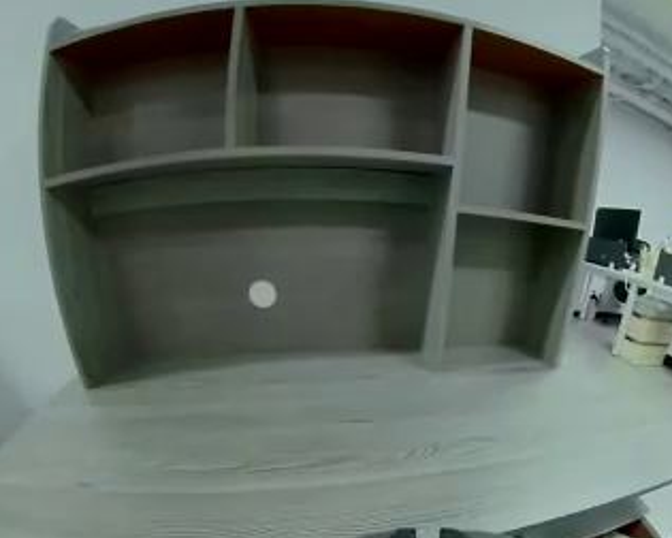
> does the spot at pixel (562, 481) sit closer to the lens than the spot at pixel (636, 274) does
Yes
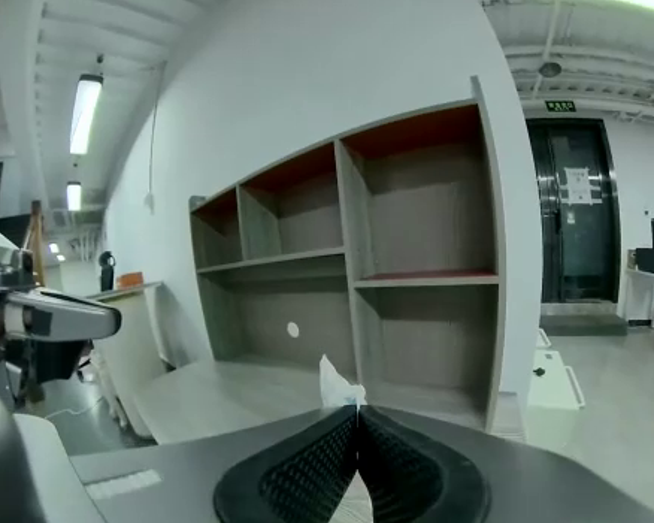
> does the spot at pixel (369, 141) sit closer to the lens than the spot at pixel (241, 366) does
Yes
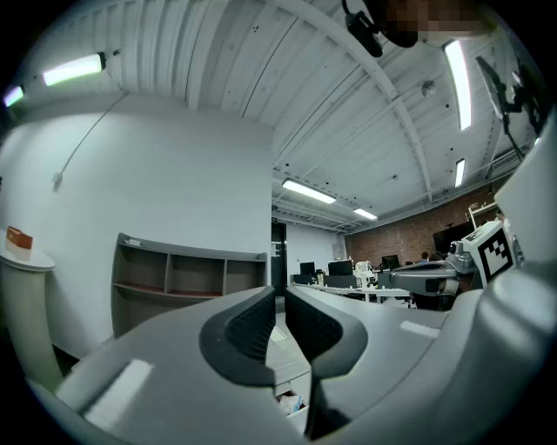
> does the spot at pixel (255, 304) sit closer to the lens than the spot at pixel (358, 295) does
Yes
